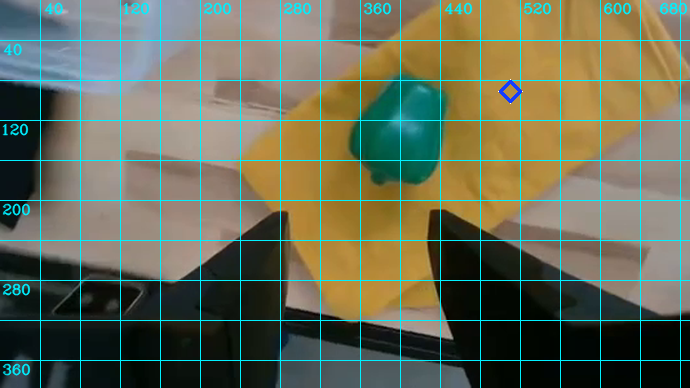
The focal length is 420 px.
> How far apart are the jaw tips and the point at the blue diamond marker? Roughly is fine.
0.16 m
